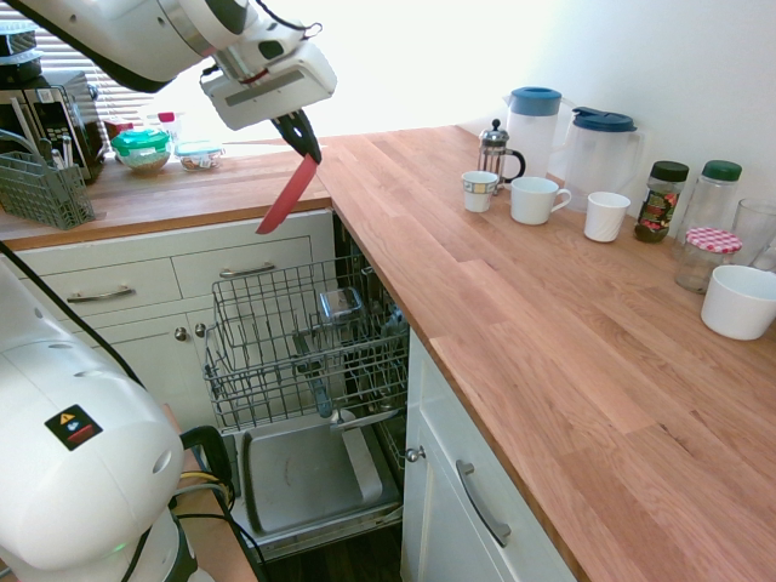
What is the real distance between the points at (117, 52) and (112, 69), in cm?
2.3
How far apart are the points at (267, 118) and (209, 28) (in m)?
0.203
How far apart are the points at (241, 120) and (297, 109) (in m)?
0.095
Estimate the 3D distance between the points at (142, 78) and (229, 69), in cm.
12.7
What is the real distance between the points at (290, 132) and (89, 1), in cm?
30.3
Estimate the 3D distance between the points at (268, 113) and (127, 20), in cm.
22.5
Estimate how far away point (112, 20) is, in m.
0.507
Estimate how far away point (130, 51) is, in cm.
51.9
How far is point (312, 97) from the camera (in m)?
0.671
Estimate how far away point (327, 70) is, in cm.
65.5
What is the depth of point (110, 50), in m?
0.505
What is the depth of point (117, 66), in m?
0.524
